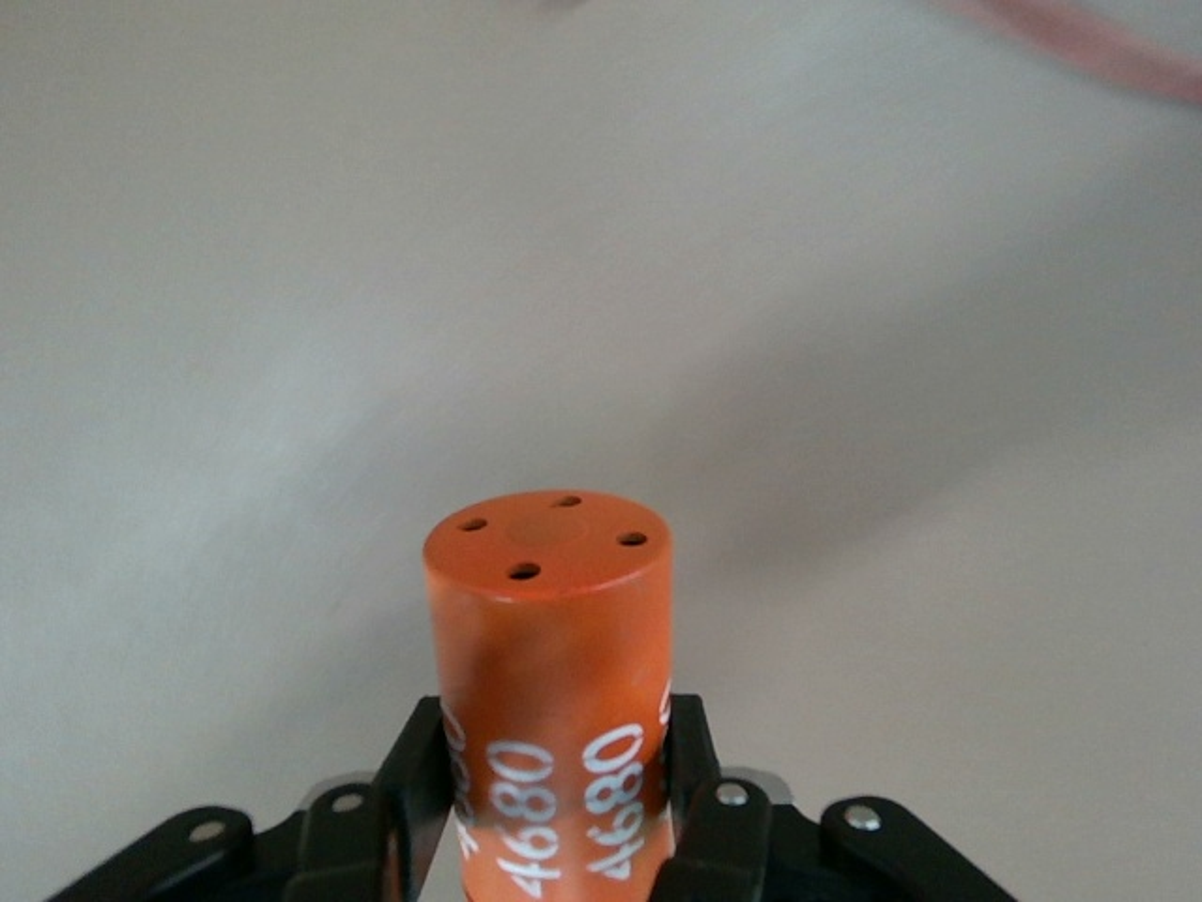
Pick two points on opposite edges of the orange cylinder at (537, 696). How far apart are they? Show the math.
Real span ≈ 4.0 cm
Edges: (442, 696), (667, 696)
Apparent span = 667 − 442 = 225 px
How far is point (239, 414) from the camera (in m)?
0.25
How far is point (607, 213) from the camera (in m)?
0.22
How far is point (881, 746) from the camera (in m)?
0.26
